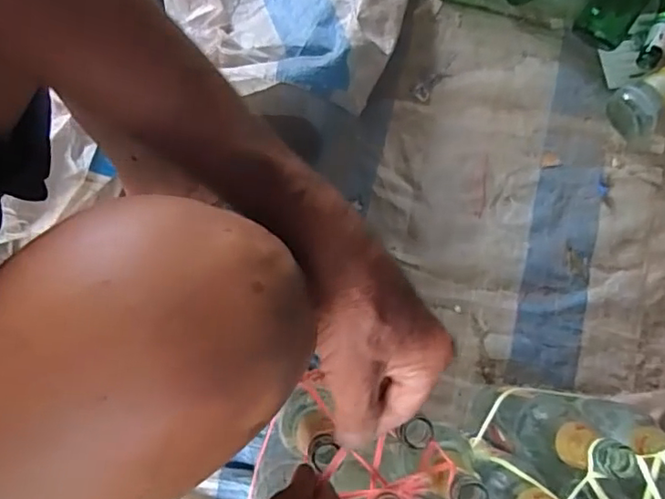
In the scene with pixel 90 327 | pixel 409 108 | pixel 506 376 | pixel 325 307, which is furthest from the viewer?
pixel 409 108

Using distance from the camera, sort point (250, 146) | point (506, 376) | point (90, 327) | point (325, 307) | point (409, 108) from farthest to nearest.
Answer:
point (409, 108) > point (506, 376) > point (325, 307) > point (250, 146) > point (90, 327)

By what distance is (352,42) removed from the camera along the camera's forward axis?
66.4 cm

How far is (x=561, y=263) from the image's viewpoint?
750 millimetres

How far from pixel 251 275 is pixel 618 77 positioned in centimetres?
82.0

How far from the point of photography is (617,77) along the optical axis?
826mm

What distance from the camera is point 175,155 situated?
0.274 m

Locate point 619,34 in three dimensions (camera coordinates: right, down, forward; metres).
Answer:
(0.426, -0.320, 0.832)

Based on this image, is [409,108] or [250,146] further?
[409,108]

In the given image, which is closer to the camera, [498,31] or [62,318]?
[62,318]

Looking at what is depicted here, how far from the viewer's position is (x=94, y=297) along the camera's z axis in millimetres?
171

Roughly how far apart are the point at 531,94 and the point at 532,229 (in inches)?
8.11

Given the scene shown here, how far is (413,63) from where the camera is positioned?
810mm

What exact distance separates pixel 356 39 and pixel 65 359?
0.588 m

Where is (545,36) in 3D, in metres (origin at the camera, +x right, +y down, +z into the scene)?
(0.319, -0.319, 0.837)

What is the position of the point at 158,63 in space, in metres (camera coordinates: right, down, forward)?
(-0.076, -0.082, 0.241)

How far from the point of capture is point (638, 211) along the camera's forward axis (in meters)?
0.782

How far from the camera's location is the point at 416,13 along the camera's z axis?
83.0cm

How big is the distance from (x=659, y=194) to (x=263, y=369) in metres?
0.786

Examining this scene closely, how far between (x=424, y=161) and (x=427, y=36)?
0.202 m

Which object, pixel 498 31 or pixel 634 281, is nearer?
pixel 634 281

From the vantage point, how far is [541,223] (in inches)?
29.94

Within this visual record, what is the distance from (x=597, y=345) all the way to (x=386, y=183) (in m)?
0.344
